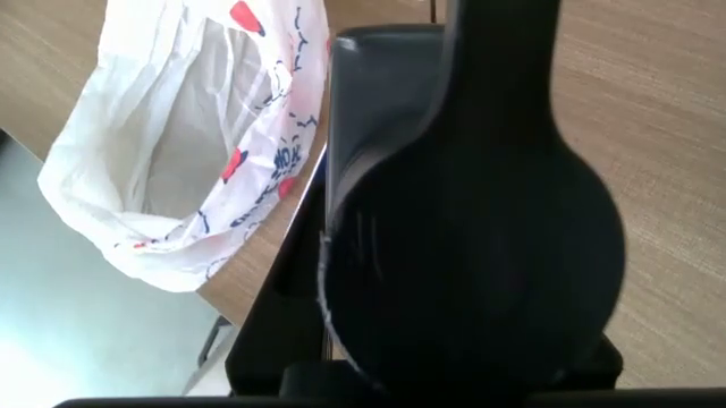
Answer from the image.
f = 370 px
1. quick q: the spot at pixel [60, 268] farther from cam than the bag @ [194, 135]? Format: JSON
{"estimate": true}
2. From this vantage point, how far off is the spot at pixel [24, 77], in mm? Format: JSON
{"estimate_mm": 495}
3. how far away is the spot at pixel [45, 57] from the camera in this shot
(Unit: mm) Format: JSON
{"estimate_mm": 491}
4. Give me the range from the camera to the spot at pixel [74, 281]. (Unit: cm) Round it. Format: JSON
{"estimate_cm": 132}
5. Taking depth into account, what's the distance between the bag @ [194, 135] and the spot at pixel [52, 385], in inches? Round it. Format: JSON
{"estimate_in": 55}
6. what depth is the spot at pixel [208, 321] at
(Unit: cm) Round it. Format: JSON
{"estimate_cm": 117}
